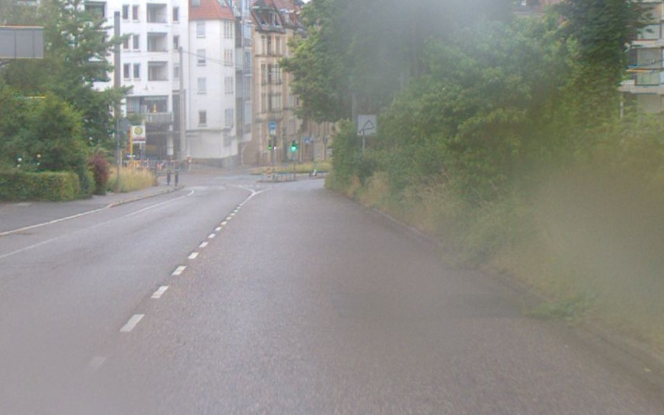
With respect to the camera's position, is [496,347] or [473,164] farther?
[473,164]

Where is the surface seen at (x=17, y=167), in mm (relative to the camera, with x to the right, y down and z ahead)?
(-11894, -1459, 50759)

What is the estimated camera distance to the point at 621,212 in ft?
43.7

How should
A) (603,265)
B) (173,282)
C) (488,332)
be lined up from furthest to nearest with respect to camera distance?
(173,282), (603,265), (488,332)

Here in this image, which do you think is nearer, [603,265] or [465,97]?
[603,265]

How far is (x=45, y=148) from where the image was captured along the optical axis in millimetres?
51241

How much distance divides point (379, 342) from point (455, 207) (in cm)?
1675

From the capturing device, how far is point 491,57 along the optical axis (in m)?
23.0

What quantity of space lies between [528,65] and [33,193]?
31.2 m

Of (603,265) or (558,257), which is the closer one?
(603,265)

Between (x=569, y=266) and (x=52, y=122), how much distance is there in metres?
40.0

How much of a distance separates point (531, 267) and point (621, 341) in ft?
16.6

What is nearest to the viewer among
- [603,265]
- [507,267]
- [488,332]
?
[488,332]

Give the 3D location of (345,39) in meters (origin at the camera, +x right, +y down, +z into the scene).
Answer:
(0.47, -5.58, 46.84)

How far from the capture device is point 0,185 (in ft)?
164

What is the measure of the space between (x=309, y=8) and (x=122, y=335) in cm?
3659

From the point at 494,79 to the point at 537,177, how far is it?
1.97 metres

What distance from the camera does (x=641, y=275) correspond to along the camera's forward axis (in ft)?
39.2

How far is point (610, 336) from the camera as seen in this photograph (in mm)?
11747

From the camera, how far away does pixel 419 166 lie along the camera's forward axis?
3062 cm

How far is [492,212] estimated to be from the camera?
798 inches

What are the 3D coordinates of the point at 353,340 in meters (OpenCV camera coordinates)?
(0.18, 1.08, 11.54)

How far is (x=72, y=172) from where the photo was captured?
51.7m
